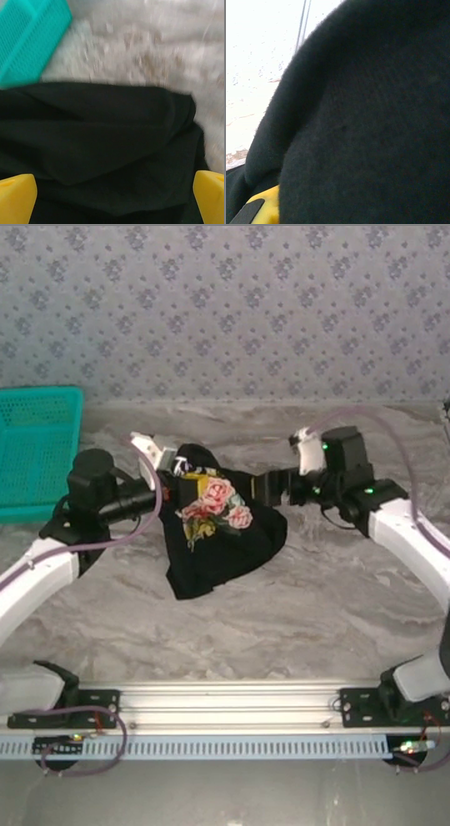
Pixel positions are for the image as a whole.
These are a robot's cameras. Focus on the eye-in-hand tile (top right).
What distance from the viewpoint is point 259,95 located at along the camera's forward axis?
2.009ft

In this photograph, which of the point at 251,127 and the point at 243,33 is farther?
the point at 243,33

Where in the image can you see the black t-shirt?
(376, 116)

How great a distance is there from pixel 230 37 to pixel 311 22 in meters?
0.354

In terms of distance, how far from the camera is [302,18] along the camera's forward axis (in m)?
0.737

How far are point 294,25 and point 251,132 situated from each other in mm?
489

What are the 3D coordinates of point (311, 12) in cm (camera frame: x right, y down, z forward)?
(-10.7, -40.1, 73.1)

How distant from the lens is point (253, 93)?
617 mm

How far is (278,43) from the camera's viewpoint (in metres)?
0.702

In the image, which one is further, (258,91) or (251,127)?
(258,91)

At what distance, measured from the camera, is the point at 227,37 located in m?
0.497

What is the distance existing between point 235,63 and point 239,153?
31.1 cm

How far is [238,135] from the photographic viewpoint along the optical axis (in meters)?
0.451

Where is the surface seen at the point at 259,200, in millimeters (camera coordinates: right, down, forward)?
(-27, 30, 61)

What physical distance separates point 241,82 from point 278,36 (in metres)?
0.223

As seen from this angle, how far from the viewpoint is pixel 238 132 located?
45.7 centimetres

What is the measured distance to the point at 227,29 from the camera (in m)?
0.487

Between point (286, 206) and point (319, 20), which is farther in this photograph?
point (319, 20)
